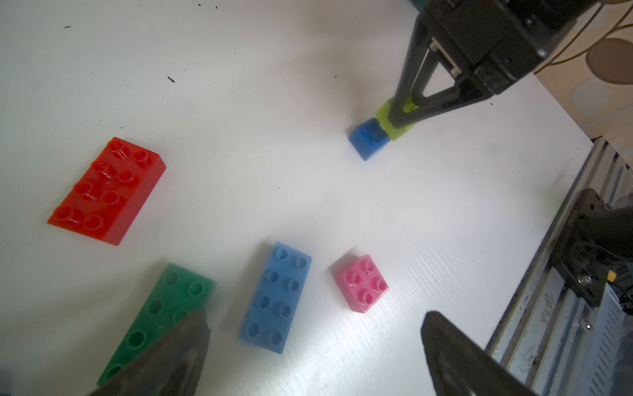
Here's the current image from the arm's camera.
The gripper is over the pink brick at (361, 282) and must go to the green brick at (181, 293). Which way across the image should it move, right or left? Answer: Left.
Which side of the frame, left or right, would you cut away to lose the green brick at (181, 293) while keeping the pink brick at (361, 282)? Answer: Left.
